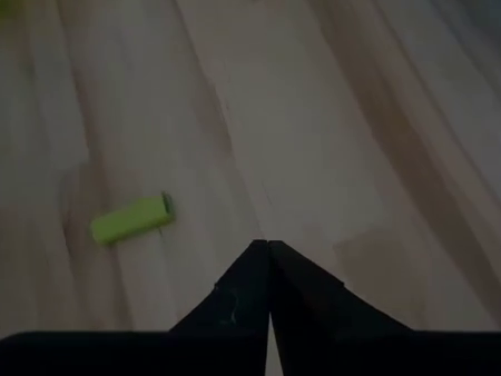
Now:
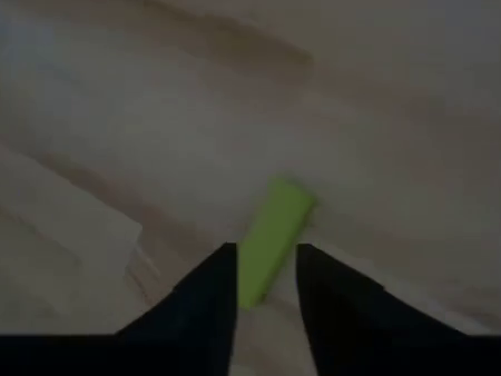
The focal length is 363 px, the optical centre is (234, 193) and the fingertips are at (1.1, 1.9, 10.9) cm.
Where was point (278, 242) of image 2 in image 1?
[135, 222]
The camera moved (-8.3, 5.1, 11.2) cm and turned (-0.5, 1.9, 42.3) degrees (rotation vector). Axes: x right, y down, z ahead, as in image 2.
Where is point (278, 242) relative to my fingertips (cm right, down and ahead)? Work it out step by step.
In image 1: (135, 222)
Lens distortion: small
Without the rotation = (135, 222) rotated by (0.5, -1.9, -42.3) degrees = (168, 283)
Parallax in x = 168 - 278 = -110 px
Pixels from centre = 168 - 234 = -66 px
Depth = (focal length * move right - pixels from centre * move ahead) / parallax = (363 * (-8.3) - (-66) * 11.2) / (-110) = (-3012.9 - (-739.2)) / (-110) = -2273.7 / (-110) = 20.7 cm
Right of the camera = (x - centre x) * depth / focal length = (278 - 234) * 20.7 / 363 = 2.5 cm
Down from the camera = (y - centre y) * depth / focal length = (242 - 193) * 20.7 / 363 = 2.8 cm
Offset = (right, down, depth) - fingertips = (2.5, 2.8, 20.7) - (1.1, 1.9, 10.9) = (1.4, 0.9, 9.8) cm
Would closing now pinch that exact spot? no
